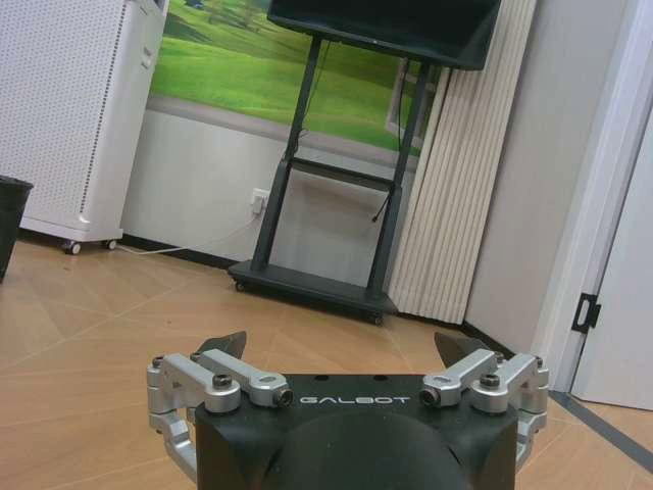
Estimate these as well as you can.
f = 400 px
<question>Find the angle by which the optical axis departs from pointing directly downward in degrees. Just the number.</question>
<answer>87</answer>
